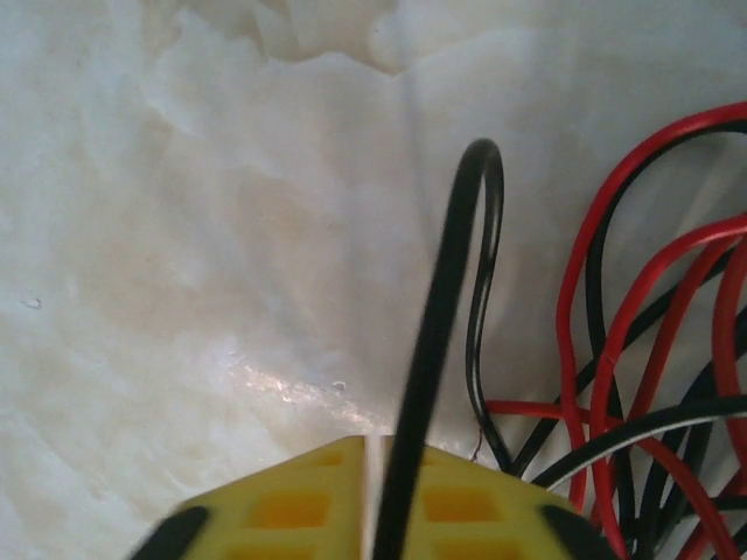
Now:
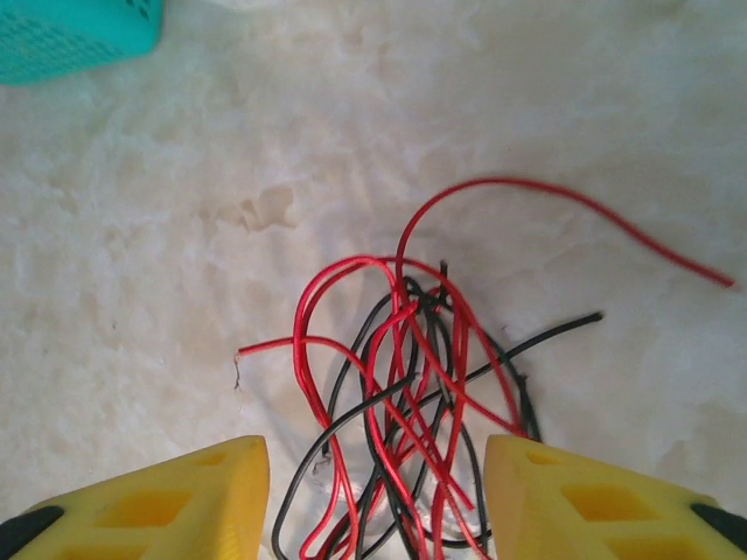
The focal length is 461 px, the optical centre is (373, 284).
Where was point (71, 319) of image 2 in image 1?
out of view
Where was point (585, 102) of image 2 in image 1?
out of view
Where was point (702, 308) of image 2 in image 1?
out of view
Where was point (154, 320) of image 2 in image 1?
[14, 214]
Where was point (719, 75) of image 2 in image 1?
out of view
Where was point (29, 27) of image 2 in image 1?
out of view
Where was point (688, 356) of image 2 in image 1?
out of view
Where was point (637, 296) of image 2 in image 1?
out of view
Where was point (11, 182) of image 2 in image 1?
out of view
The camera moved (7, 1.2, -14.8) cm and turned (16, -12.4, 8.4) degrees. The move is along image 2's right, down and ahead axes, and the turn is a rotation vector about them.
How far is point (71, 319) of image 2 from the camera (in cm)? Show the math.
Same point in image 1: out of view, so can't triangulate
Depth ≈ 35.5 cm
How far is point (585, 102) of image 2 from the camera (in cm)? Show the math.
Same point in image 1: out of view, so can't triangulate
Depth ≈ 20.3 cm
